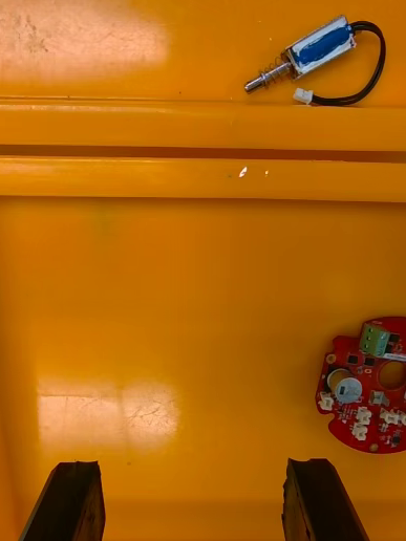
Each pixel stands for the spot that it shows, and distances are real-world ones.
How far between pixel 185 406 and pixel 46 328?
0.101 m

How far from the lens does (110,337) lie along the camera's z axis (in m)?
0.249

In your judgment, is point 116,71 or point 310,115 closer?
point 310,115

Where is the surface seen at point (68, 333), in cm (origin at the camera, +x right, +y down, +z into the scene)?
(-8.2, 3.9, 24.8)

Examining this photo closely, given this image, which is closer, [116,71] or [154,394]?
[116,71]

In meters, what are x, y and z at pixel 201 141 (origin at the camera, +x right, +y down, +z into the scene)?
(0.000, -0.048, 0.155)

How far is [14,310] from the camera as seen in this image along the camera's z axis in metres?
0.242

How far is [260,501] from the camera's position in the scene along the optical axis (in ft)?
0.966

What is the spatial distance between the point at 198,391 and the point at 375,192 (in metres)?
0.164

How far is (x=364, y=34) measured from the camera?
0.202m

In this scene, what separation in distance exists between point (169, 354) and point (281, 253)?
3.62 inches

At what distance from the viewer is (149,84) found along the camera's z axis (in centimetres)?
20.6

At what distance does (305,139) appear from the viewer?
0.155m

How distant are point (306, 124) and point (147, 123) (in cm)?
5.9

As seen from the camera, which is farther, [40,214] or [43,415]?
[43,415]

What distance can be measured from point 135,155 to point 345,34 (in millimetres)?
117

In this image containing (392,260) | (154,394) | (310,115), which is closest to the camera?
(310,115)

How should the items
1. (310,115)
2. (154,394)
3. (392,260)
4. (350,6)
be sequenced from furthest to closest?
(154,394) → (392,260) → (350,6) → (310,115)

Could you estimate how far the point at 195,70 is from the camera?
0.205m

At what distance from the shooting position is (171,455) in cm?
27.9

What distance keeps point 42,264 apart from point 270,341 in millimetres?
142

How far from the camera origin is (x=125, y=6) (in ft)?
0.640

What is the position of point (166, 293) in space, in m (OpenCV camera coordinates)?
(-0.022, 0.013, 0.241)
